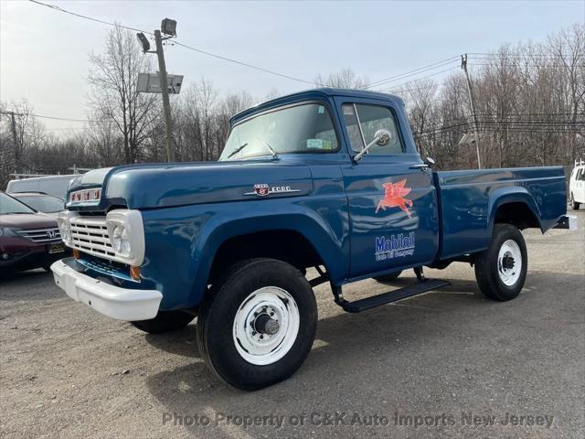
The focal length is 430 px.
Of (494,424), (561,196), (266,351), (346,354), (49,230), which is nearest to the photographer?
(494,424)

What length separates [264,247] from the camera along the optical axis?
11.8ft

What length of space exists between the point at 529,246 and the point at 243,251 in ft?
25.8

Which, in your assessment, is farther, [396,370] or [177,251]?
[396,370]

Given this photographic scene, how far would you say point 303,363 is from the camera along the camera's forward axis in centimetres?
341

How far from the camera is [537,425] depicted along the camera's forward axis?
8.59 ft

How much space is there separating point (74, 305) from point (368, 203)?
423 centimetres

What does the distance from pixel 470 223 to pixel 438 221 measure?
21.1 inches

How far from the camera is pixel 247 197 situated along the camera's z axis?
9.91 feet

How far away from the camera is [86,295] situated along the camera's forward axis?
296 cm

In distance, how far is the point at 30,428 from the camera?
2730 millimetres

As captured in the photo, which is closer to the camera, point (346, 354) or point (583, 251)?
point (346, 354)

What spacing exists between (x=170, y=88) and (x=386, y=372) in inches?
643

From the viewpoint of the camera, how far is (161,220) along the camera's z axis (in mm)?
2658

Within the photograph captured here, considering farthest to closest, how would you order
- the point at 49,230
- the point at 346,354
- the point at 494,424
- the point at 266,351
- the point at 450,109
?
the point at 450,109 → the point at 49,230 → the point at 346,354 → the point at 266,351 → the point at 494,424

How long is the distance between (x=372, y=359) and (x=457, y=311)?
178 centimetres

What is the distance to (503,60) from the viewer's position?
40219 millimetres

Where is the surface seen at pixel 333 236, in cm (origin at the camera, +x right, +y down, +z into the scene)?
(33, 14, 344)

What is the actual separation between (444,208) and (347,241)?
1380mm

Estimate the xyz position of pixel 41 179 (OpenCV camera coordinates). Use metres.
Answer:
(-8.39, -1.33, 14.34)

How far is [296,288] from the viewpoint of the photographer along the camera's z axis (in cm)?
323

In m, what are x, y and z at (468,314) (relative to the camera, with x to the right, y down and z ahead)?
(1.96, 1.05, 4.78)
